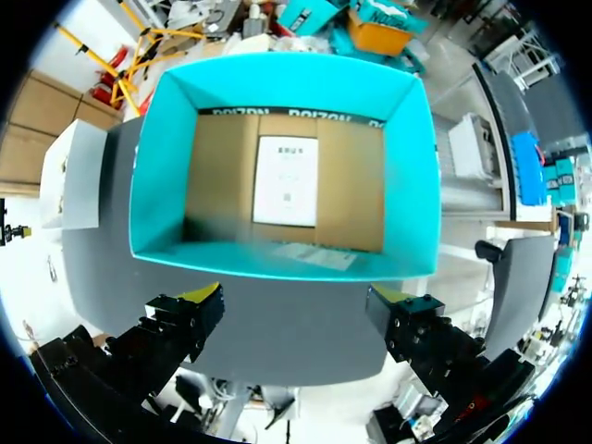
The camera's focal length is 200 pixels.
To fit around the paper sheet, the fingers should spread 4.4 inches.
Ranking the teal shoebox and the paper sheet by depth, the farther comes out as the paper sheet.
Physically, the paper sheet is about 6.4 inches in length.
